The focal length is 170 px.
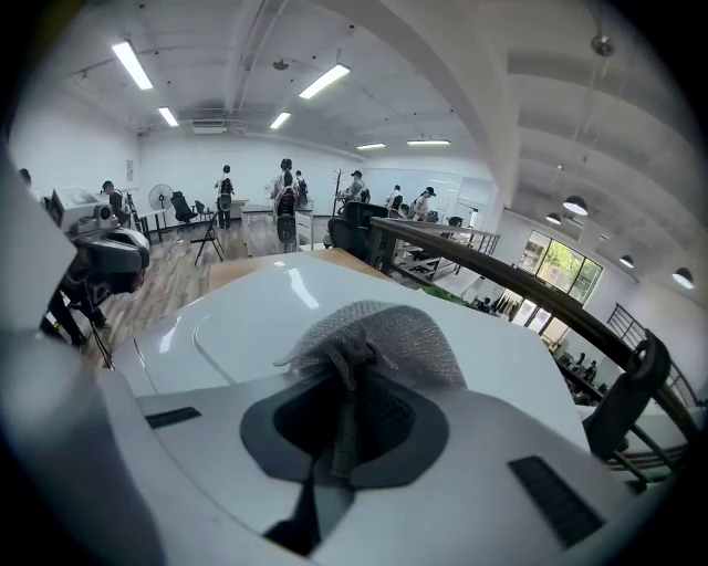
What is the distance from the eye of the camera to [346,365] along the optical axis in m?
0.093

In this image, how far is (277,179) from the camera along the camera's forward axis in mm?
2173

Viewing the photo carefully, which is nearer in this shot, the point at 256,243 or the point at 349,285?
the point at 349,285

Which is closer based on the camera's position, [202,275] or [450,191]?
[202,275]

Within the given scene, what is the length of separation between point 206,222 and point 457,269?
21.335ft

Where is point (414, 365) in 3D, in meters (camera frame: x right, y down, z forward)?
(0.034, 0.048, 0.090)

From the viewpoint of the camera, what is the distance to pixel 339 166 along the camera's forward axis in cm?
512.0

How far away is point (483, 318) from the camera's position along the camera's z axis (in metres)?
0.226

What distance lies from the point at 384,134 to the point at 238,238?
16.728 ft

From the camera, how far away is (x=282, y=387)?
0.064 m

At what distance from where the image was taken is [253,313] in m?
0.167

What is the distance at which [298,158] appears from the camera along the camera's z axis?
14.545 feet

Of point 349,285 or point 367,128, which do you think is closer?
point 349,285

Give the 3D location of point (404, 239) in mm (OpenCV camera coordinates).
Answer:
(274, -247, 921)

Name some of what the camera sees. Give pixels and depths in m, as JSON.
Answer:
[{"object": "cloth", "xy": [376, 333], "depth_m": 0.094}]

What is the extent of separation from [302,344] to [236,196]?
5.949 m

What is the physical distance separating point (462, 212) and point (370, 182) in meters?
3.282

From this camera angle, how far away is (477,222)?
4.032m
